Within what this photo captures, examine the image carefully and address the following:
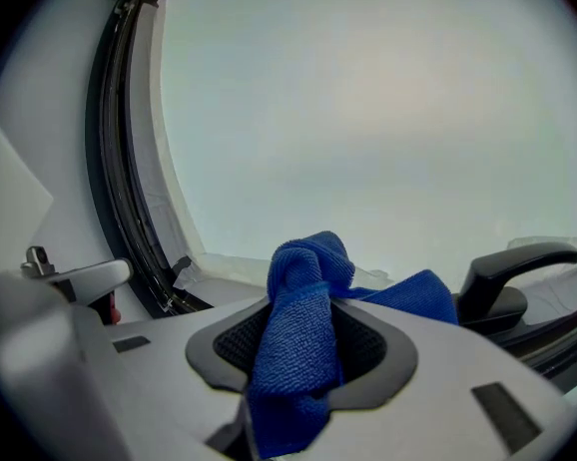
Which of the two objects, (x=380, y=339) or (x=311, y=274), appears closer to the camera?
(x=380, y=339)

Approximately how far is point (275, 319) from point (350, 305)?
4.7cm

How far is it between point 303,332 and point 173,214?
28.9cm

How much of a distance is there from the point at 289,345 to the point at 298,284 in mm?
37

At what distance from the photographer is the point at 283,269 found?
0.328 feet

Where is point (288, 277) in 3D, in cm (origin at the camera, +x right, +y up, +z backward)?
(0.0, -3.2, -9.9)

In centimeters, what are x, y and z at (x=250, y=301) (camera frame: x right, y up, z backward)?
(-2.7, -5.0, -10.0)

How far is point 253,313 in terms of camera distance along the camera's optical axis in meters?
0.082

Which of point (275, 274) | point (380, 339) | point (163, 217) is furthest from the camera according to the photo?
point (163, 217)

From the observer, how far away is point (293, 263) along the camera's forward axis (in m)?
0.100

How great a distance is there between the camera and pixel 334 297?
0.316 ft

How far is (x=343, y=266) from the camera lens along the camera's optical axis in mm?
101

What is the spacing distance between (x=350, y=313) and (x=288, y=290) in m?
0.041

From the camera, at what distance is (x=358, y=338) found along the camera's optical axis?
2.67 inches

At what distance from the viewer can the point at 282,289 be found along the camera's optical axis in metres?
0.098

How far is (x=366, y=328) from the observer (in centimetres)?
6.2

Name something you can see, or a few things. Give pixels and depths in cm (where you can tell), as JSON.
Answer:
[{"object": "dark handle", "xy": [509, 270]}, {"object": "cloth", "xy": [299, 325], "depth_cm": 8.0}]
